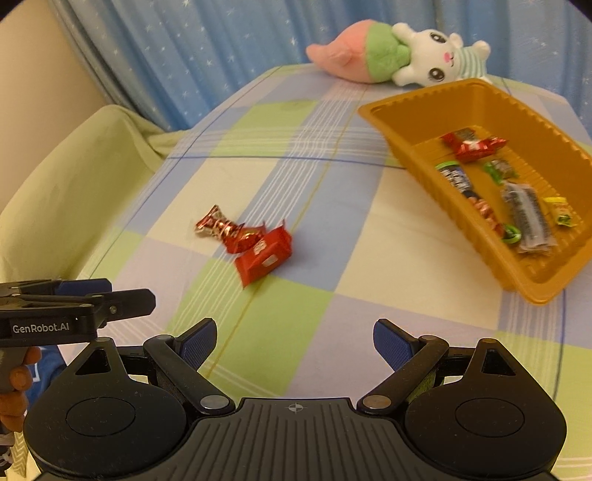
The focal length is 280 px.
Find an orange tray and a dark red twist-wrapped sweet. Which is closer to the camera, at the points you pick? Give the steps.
Orange tray: pixel (422, 112), depth ≈ 28.6 cm
Dark red twist-wrapped sweet: pixel (268, 254), depth ≈ 25.0 cm
Depths: 25.0 < 28.6
Closer: dark red twist-wrapped sweet
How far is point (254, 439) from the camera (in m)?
0.05
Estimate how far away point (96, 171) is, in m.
0.95
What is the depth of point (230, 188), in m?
0.37
